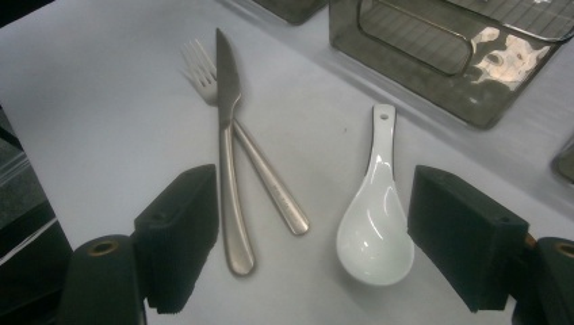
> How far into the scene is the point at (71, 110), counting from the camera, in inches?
~10.7 in
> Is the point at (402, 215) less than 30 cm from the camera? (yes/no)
Yes
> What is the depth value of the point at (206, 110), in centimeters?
~25.0 cm
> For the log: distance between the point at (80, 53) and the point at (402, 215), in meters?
~0.352 m
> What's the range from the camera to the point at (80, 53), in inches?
~12.2 in
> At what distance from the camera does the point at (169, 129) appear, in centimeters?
~24.6 cm
